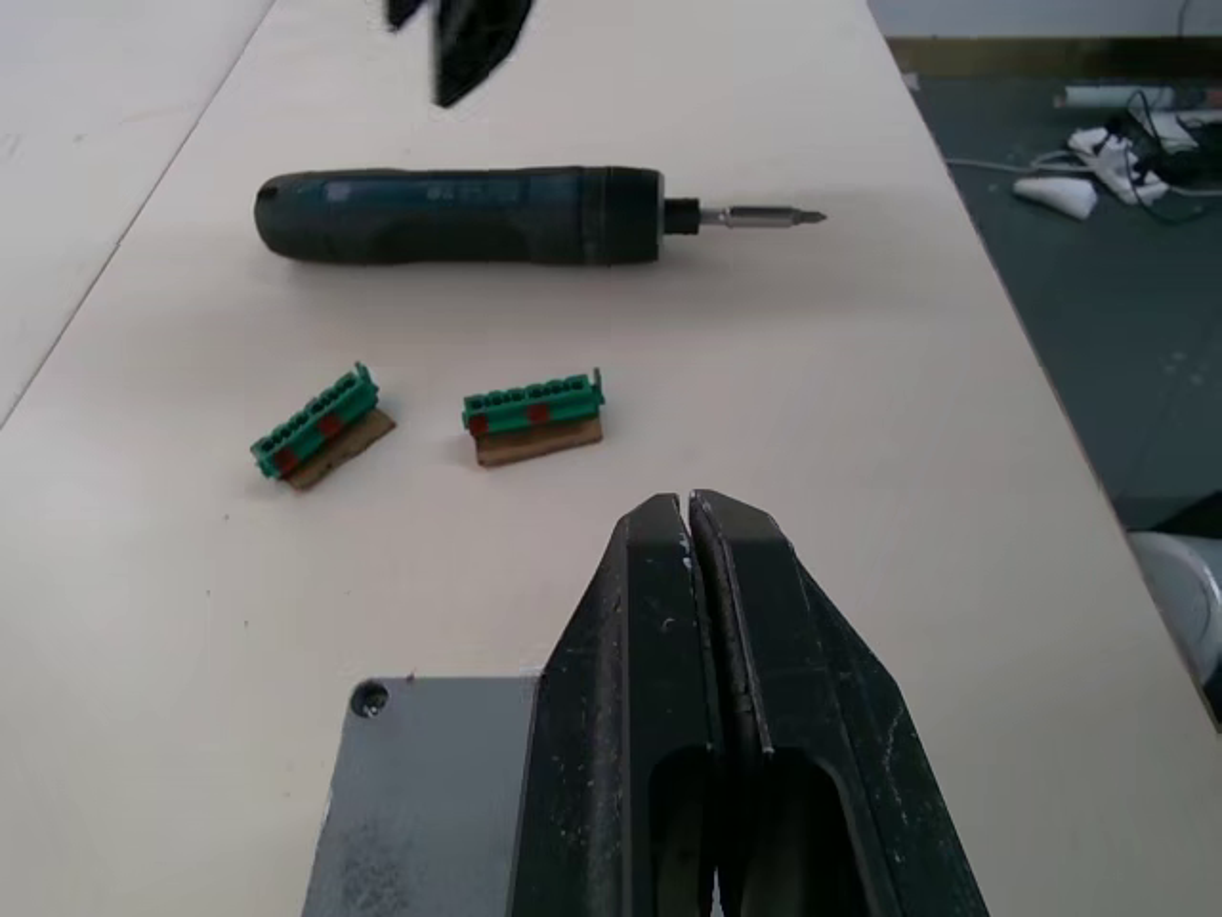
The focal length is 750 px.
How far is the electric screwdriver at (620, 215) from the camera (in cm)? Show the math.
Actual size ≈ 22.7 cm
Opposite edges: (254, 215), (821, 215)
Apparent size = 821 - 254 = 567 px
Distance = focal length × actual size / apparent size = 750 × 22.7 / 567 = 30.0 cm
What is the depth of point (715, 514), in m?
0.08
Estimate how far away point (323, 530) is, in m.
0.23
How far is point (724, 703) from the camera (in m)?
0.06
